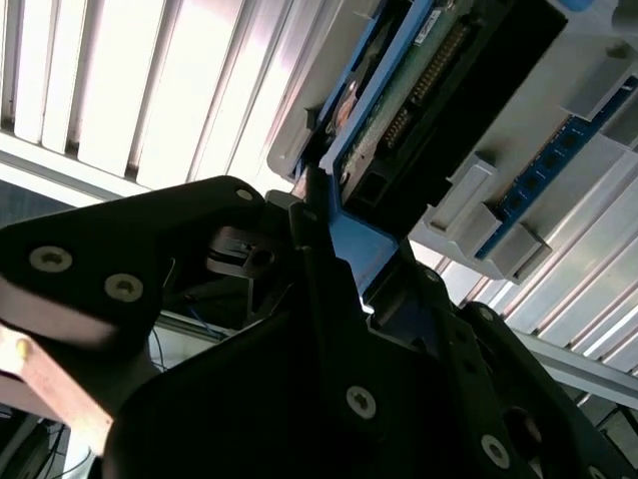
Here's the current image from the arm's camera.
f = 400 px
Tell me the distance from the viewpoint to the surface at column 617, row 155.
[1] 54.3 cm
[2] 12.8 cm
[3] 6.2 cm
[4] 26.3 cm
4
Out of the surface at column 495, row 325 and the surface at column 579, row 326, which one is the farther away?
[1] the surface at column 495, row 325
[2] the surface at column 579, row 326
2
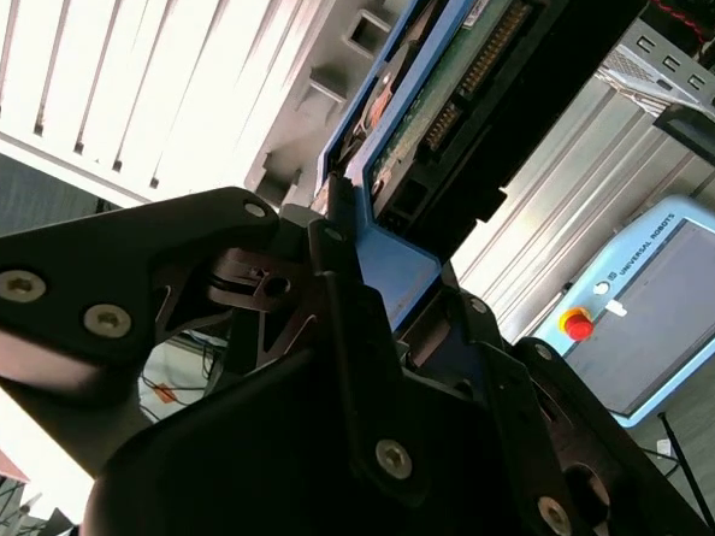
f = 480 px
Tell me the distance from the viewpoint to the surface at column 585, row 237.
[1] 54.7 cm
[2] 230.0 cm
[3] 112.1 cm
1
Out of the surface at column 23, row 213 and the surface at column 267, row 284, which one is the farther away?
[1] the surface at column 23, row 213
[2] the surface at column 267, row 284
1
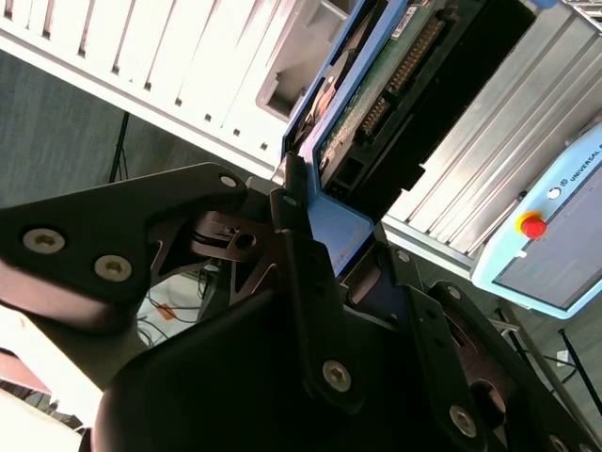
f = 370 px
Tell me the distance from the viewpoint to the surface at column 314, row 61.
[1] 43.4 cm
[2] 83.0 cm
1
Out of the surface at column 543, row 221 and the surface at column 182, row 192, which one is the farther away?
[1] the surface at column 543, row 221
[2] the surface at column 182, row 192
1
